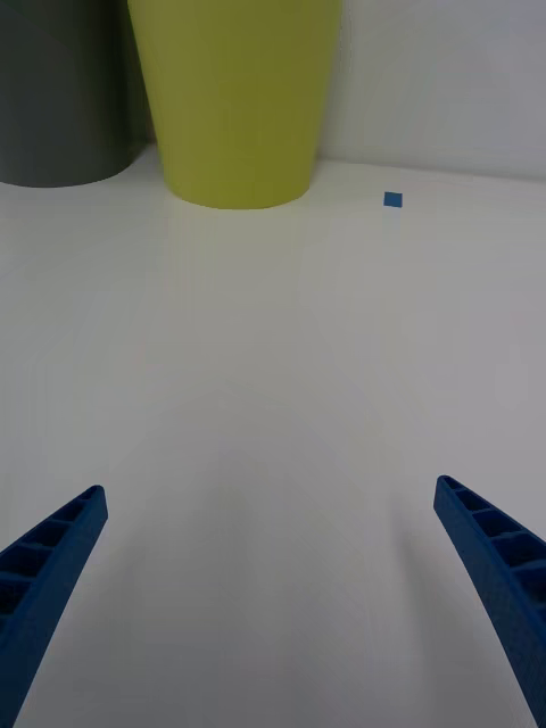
Q1. in the picture how much farther away the spot at pixel (61, 217) is than the spot at pixel (117, 704)
Answer in inches. Just the number.
A1. 10.4

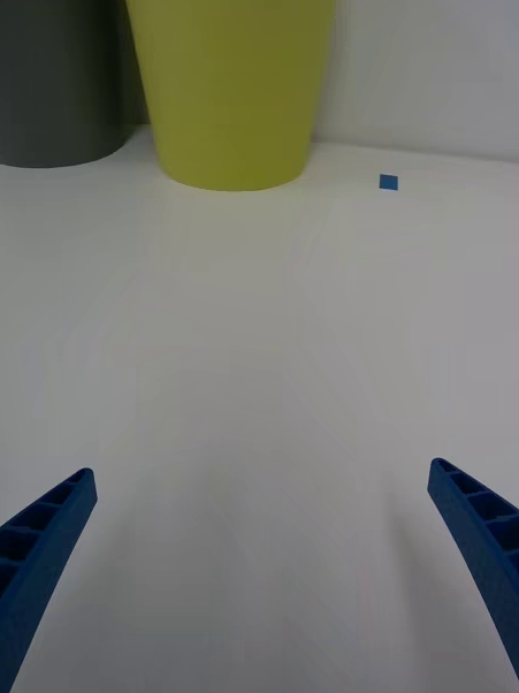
Q2. in the picture how much farther away the light green bin at (233, 81) is than the white counter at (252, 357)
Answer in inches. Just the number.
A2. 4.0

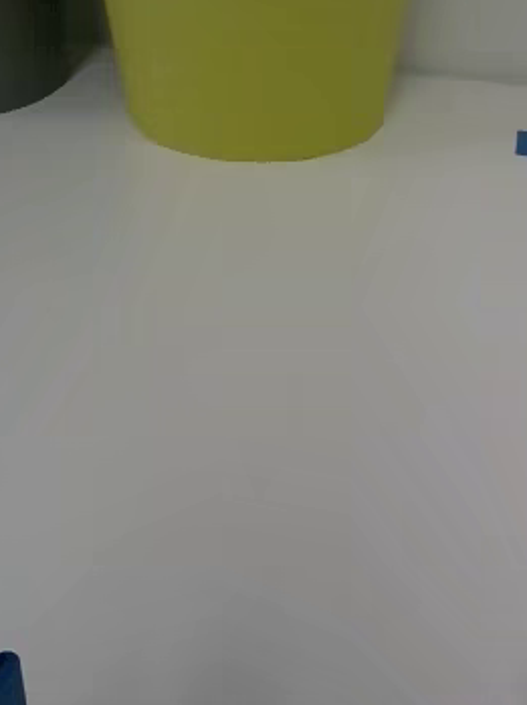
Q3. in the picture how much farther away the spot at pixel (303, 217) is than the spot at pixel (132, 663)
Answer in inches. Just the number.
A3. 7.9

